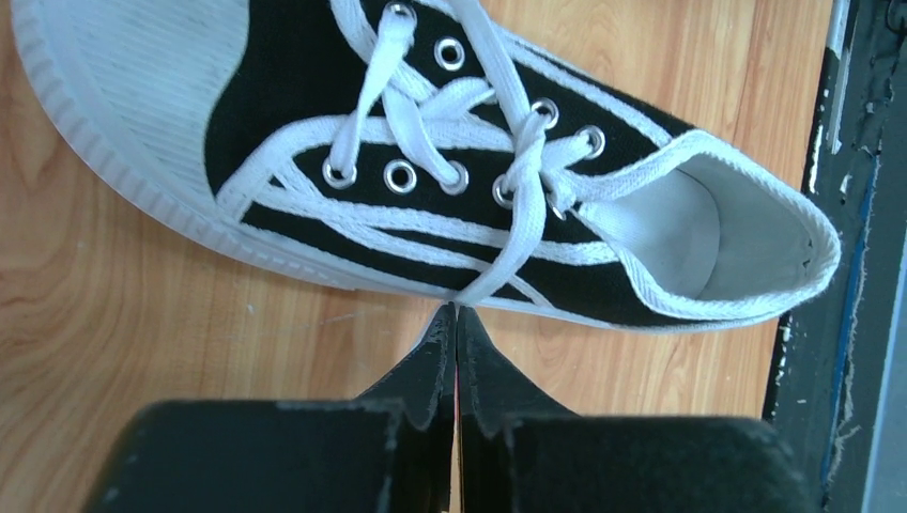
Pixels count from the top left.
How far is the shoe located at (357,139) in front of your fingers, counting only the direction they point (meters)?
0.014
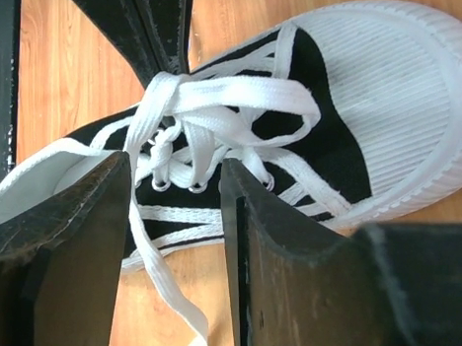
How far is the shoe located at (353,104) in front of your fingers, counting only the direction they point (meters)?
0.017
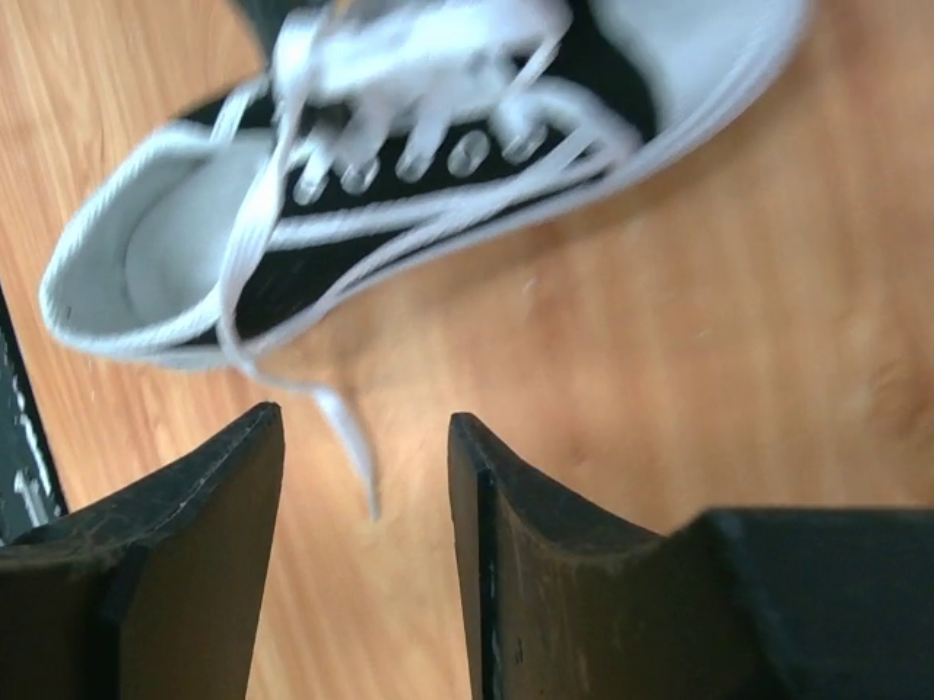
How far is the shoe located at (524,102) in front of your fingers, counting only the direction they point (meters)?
0.070
